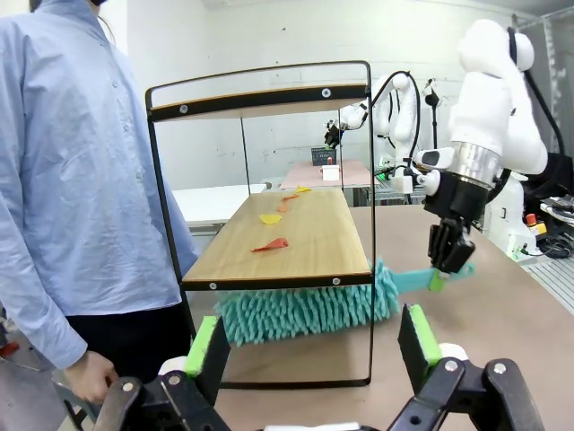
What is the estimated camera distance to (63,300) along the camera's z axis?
0.379 metres

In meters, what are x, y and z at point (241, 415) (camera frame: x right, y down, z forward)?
(-0.053, 0.229, 0.333)

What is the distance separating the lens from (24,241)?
0.323 metres

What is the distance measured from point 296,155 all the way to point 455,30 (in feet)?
8.246

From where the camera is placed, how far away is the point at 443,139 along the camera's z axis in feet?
11.338

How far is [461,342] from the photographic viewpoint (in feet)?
1.337

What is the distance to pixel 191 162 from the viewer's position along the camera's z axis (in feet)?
8.993

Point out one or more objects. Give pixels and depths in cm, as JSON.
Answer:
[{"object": "duster", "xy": [304, 310], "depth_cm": 47.8}, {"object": "yellow scrap", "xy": [269, 218], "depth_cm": 51.3}, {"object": "red scrap", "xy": [271, 243], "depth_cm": 41.2}]

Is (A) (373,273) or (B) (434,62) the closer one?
(A) (373,273)

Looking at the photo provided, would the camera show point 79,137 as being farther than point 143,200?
No

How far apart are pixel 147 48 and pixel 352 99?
2.183 m

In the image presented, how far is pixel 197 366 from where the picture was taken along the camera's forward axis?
0.103 m

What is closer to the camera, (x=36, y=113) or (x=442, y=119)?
(x=36, y=113)

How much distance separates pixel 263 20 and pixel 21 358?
12.770 ft

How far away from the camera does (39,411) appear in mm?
1162

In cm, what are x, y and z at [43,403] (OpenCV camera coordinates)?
(-135.7, 101.9, 122.3)

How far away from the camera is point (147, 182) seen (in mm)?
537

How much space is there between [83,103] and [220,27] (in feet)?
11.385
